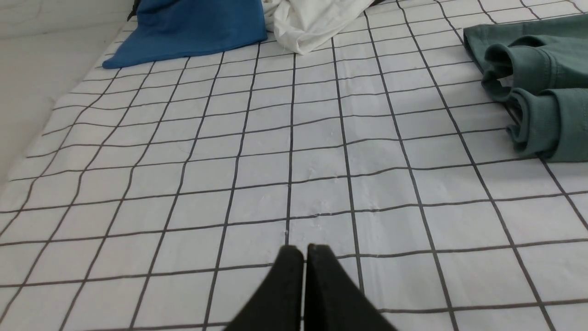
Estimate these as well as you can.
What depth would a depth sensor at the camera report for point (207, 164)? Measure in cm. Answer in JSON.
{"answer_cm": 36.7}
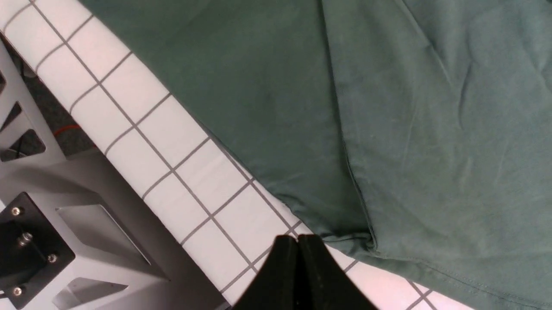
What depth would a depth sensor at the camera report for point (118, 72)? Measure in cm. Answer in JSON.
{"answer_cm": 32.7}
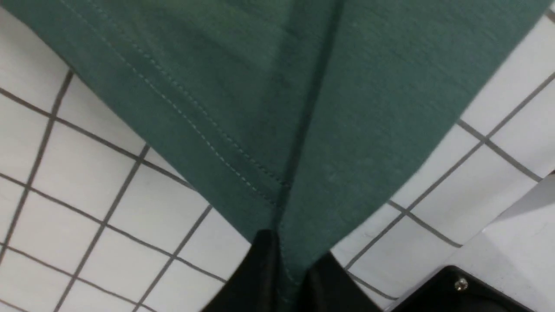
What depth would a depth sensor at the camera report for point (59, 27)? Measure in cm. Answer in JSON.
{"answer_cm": 15.1}
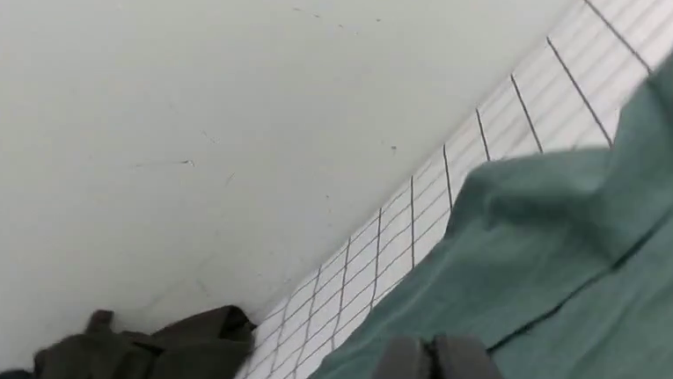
What depth would a depth sensor at the camera report for point (286, 10)? Measure in cm. Answer in JSON.
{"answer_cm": 76.1}
